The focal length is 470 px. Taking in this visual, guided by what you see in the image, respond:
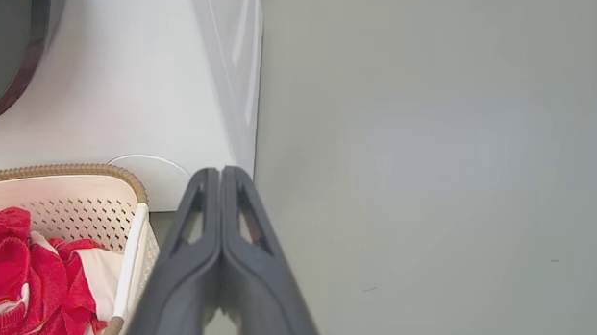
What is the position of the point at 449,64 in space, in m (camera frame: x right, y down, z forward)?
(0.202, -0.141, 0.676)

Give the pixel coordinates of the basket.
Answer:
(127, 257)

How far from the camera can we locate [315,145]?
0.603 m

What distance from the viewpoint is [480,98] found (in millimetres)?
629

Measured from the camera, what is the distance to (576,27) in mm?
699

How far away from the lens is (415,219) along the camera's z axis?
52.0 centimetres

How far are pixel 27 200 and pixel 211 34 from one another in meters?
0.278

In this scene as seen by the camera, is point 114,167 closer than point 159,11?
No

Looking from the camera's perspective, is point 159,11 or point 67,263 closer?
point 159,11

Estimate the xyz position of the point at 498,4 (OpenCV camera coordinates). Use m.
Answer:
(0.303, -0.252, 0.759)

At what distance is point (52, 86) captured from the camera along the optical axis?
383 millimetres

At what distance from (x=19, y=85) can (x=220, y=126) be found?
175 millimetres

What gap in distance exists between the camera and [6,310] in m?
0.374

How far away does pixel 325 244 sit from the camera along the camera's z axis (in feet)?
1.670

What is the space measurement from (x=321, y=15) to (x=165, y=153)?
0.457m

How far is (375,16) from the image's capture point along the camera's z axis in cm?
78.1

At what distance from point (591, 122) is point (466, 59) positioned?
16.7 centimetres

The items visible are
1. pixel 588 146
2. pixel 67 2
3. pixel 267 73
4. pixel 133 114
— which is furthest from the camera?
pixel 267 73
